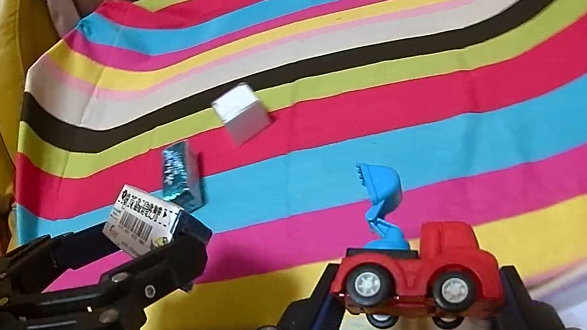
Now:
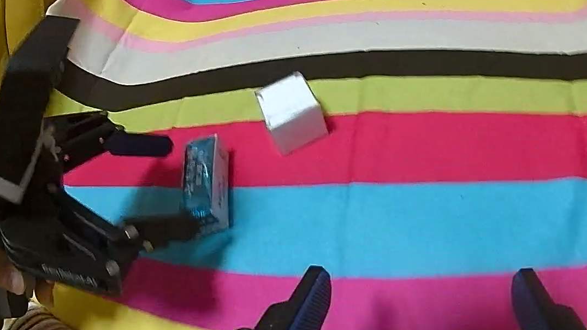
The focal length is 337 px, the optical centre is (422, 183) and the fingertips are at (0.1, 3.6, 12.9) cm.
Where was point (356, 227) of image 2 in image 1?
[298, 182]
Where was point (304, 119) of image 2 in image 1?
[250, 112]
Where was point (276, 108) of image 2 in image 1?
[228, 108]
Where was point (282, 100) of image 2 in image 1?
[232, 103]
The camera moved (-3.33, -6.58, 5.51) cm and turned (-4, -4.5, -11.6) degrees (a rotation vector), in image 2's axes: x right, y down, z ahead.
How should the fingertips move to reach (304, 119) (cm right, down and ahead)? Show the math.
Same point in image 1: (250, 112)
Lens distortion: too large to triangulate
Depth ≈ 22.2 cm
Right of the camera ≈ -8.2 cm
Down from the camera ≈ -4.5 cm
Offset = (right, down, depth) − fingertips = (-8.2, -4.5, 22.2) − (0.1, 3.6, 12.9) = (-8.3, -8.1, 9.3) cm
Between the fingers? no
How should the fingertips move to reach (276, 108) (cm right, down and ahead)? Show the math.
Same point in image 1: (228, 108)
Lens distortion: too large to triangulate
Depth ≈ 21.7 cm
Right of the camera ≈ -10.2 cm
Down from the camera ≈ -5.3 cm
Offset = (right, down, depth) − fingertips = (-10.2, -5.3, 21.7) − (0.1, 3.6, 12.9) = (-10.3, -8.9, 8.8) cm
Between the fingers? no
